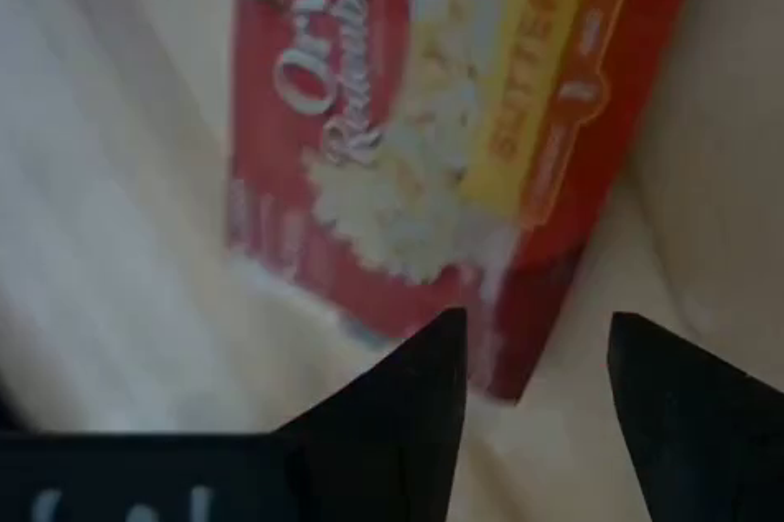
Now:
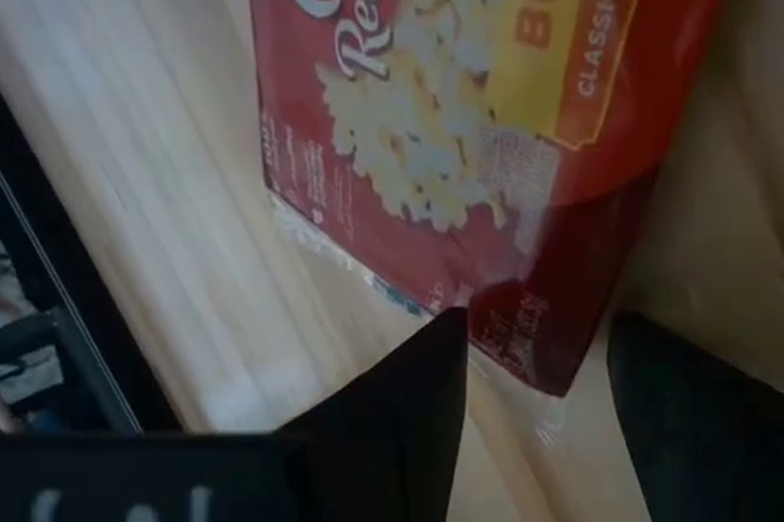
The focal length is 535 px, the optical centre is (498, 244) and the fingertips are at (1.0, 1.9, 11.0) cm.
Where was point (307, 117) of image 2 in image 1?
[287, 190]
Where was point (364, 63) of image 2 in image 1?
[350, 154]
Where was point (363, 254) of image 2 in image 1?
[334, 302]
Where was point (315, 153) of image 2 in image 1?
[293, 220]
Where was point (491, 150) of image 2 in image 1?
[464, 225]
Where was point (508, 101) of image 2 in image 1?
[480, 192]
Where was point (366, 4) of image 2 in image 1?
[354, 110]
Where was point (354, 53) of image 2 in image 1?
[340, 146]
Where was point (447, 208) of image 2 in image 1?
[422, 266]
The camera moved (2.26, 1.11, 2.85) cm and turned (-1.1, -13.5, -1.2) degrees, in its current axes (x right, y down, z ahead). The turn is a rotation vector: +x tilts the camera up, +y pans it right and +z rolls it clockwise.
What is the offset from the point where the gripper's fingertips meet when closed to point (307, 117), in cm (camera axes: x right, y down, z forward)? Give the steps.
Same point in image 1: (287, 190)
Lens distortion: small
Without the rotation = (287, 190) rotated by (1.1, 13.5, 1.2) degrees = (423, 180)
Disparity in x = 423 - 307 = 116 px
Pixels from centre = 423 - 498 = -75 px
Depth = (focal length * move right - pixels from centre * move ahead) / disparity = (535 * 2.26 - (-75) * 2.85) / 116 = (1209.1 - (-213.75)) / 116 = 1422.85 / 116 = 12.3 cm
Right of the camera = (x - centre x) * depth / focal length = (307 - 498) * 12.3 / 535 = -4.4 cm
Down from the camera = (y - centre y) * depth / focal length = (117 - 244) * 12.3 / 535 = -2.9 cm
From the fingertips = (right, down, depth) - fingertips = (-4.4, -2.9, 12.3) - (1.0, 1.9, 11.0) = (-5.4, -4.8, 1.3) cm
Would closing now pinch that exact spot? no
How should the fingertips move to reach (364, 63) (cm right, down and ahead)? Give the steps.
Same point in image 1: (350, 154)
Lens distortion: small
Without the rotation = (350, 154) rotated by (1.1, 13.5, 1.2) degrees = (481, 145)
Disparity in x = 481 - 364 = 117 px
Pixels from centre = 481 - 498 = -17 px
Depth = (focal length * move right - pixels from centre * move ahead) / disparity = (535 * 2.26 - (-17) * 2.85) / 117 = (1209.1 - (-48.45)) / 117 = 1257.55 / 117 = 10.7 cm
Right of the camera = (x - centre x) * depth / focal length = (364 - 498) * 10.7 / 535 = -2.7 cm
Down from the camera = (y - centre y) * depth / focal length = (63 - 244) * 10.7 / 535 = -3.6 cm
From the fingertips = (right, down, depth) - fingertips = (-2.7, -3.6, 10.7) - (1.0, 1.9, 11.0) = (-3.7, -5.5, -0.3) cm
Would closing now pinch that exact spot? no
